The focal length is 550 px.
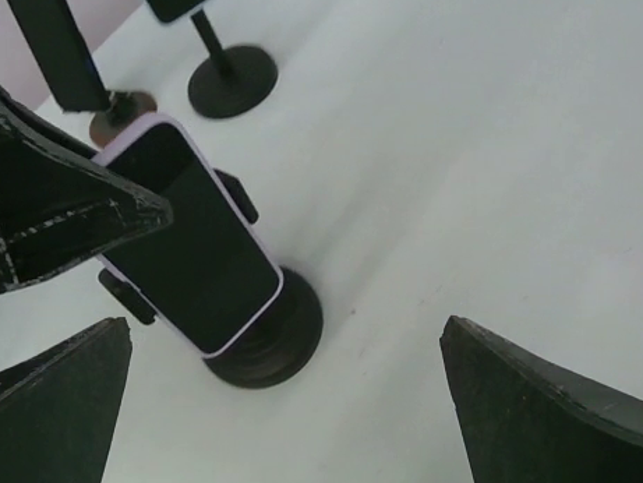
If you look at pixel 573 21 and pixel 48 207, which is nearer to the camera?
pixel 48 207

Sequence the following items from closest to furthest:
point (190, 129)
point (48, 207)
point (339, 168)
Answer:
point (48, 207)
point (339, 168)
point (190, 129)

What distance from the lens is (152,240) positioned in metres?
0.288

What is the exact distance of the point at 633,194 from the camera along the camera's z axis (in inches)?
17.52

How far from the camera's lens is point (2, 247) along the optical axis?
0.206 meters

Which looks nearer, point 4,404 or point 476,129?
point 4,404

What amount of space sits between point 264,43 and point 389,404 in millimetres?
474

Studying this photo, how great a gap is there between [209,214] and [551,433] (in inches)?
9.53

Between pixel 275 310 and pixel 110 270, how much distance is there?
0.595 ft

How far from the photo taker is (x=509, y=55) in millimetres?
561

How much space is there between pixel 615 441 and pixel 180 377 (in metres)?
0.434

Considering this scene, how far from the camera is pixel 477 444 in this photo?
4.86 inches

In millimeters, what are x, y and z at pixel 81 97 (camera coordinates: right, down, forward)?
(-272, -163, 607)

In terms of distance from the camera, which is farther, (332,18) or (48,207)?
(332,18)

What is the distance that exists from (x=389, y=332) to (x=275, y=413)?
0.364 ft

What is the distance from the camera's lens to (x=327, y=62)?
631mm

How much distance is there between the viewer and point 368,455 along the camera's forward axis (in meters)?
0.389

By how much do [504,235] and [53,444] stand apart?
0.412 m

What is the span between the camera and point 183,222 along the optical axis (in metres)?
0.296

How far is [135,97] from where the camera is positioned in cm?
67.7

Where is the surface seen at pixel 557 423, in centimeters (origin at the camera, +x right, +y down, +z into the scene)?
(3.7, 2.9, 8.7)

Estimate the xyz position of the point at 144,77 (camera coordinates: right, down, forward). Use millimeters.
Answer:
(-235, -217, 718)

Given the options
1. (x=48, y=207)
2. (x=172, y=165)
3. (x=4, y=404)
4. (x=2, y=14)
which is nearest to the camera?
(x=4, y=404)
